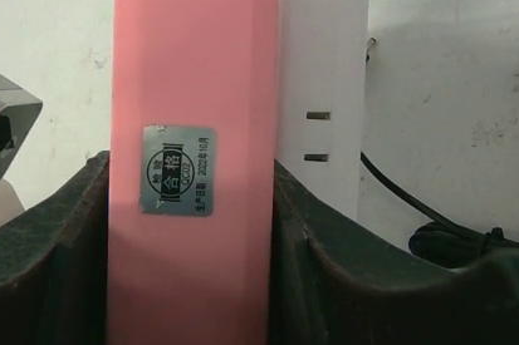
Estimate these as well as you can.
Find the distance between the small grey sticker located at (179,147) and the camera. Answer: 9.8 cm
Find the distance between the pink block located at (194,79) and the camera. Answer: 9.7 cm
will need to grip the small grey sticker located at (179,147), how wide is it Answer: 1.3 cm
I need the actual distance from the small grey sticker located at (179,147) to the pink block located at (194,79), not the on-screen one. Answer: 1.2 cm
